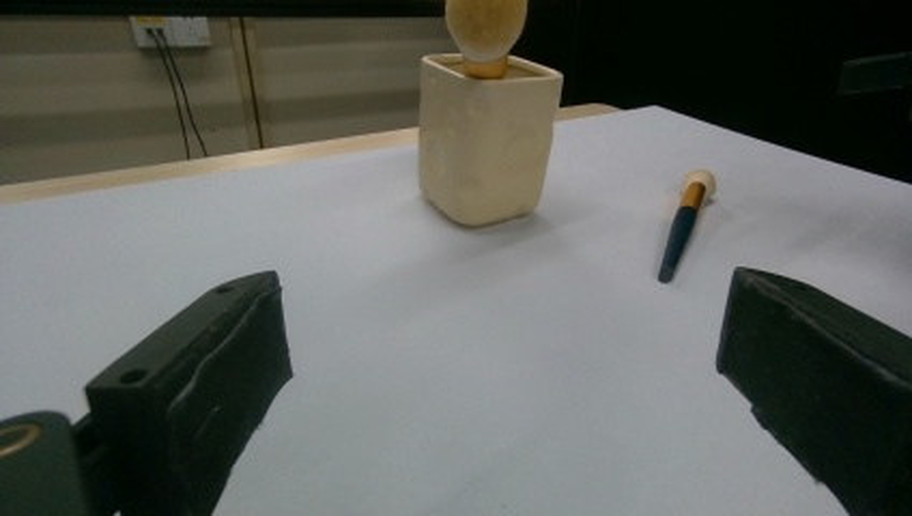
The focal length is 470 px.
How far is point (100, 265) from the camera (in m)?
0.281
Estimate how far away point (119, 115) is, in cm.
119.7
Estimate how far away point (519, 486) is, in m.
0.183
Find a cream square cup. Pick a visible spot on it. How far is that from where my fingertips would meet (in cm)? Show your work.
Where the fingertips would meet: pixel (496, 289), depth ≈ 11.4 cm
Cream square cup: pixel (485, 119), depth ≈ 30.0 cm
Ahead = object depth - fingertip depth = 30.0 - 11.4 = 18.6 cm
Right of the fingertips ≈ 0.9 cm
Down from the fingertips ≈ -9.7 cm
Distance = √(ahead² + right² + down²) = √(18.6² + 0.9² + (-9.7)²) = 21.0 cm
